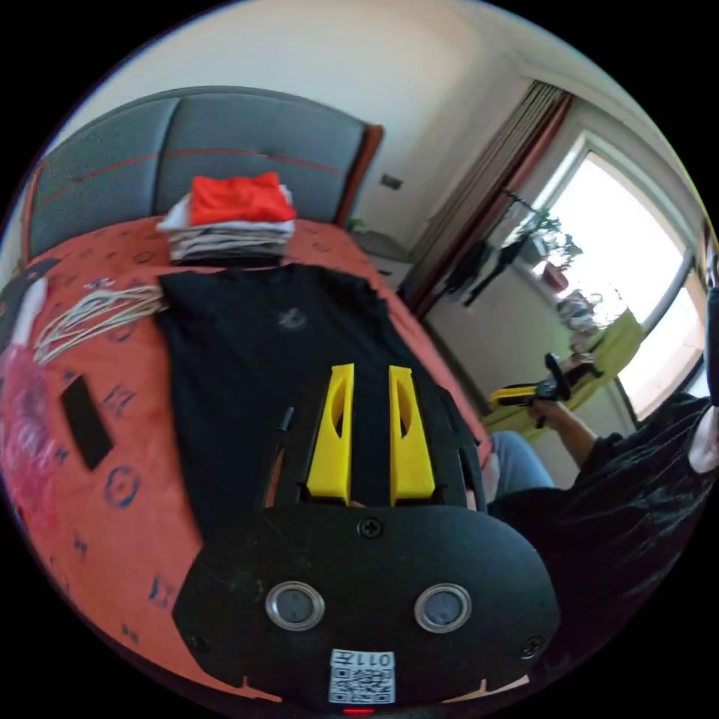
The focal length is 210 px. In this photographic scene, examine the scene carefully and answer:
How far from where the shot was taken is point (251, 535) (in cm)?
4.3

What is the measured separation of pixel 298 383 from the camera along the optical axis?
1.449 feet

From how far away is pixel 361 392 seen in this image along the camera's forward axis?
19.72 inches

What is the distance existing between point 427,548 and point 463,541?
1.0 cm

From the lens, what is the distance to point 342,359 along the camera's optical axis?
0.544 metres

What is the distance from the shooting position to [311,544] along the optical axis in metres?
0.043

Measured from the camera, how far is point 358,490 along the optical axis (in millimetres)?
348

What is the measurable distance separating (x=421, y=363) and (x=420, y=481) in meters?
0.646

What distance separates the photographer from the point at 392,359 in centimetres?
62.2

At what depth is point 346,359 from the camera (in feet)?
1.800

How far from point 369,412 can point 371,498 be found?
7.46 inches

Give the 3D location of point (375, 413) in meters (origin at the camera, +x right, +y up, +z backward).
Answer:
(0.029, -0.107, -0.478)

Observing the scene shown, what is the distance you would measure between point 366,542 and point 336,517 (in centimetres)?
1.1

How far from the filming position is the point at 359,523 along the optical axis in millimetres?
48

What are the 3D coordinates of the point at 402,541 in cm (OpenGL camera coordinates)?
(1.0, -4.5, -4.3)

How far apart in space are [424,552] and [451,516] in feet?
0.042

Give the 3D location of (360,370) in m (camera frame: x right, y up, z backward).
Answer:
(-0.007, -0.008, -0.543)
